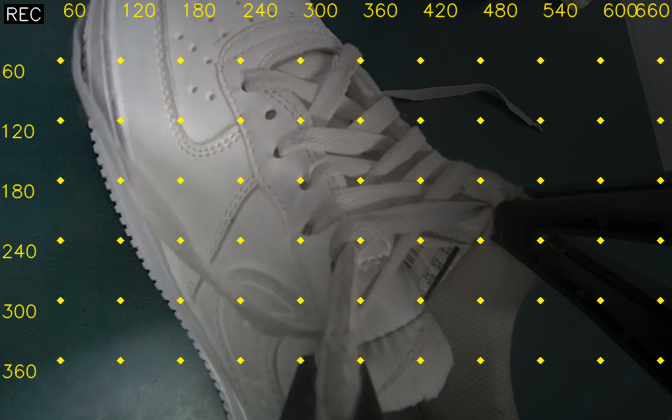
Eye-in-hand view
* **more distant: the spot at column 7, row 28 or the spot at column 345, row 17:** the spot at column 345, row 17
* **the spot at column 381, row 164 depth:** 0.112 meters
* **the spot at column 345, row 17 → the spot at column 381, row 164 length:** 0.154 meters
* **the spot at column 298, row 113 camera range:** 0.114 meters
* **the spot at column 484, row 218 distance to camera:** 0.116 meters
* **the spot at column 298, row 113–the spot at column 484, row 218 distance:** 0.067 meters
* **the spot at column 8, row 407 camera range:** 0.131 meters
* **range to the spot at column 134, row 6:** 0.118 meters
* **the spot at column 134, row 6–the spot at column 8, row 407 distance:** 0.138 meters
